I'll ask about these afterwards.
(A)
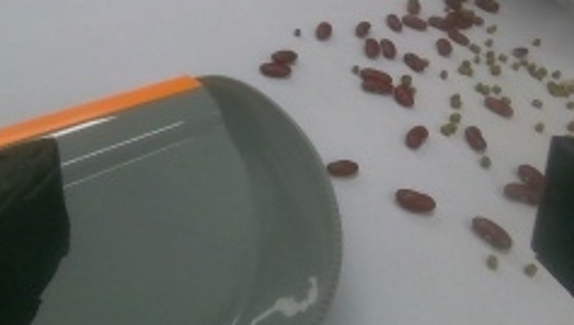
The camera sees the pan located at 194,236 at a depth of 19.2 centimeters.
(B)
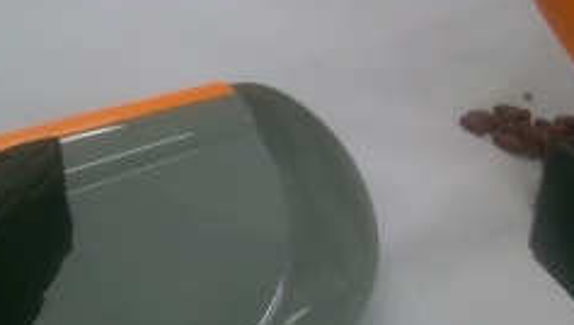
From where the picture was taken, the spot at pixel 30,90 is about 23.6 centimeters away.
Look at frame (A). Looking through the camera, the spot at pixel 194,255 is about 18.6 centimeters away.
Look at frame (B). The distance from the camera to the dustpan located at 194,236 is 19.6 centimeters.
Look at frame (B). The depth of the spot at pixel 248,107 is 25.0 centimeters.
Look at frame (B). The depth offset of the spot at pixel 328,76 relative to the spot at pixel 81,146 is 8.7 centimeters.
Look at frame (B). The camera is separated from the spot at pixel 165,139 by 22.6 centimeters.
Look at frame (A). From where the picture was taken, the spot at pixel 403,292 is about 19.4 centimeters away.
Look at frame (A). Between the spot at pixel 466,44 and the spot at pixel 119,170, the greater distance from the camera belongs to the spot at pixel 466,44.
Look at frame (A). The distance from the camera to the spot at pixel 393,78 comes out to 29.1 centimeters.
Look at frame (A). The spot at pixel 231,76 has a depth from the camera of 26.6 centimeters.
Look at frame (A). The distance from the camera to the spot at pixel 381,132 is 25.6 centimeters.
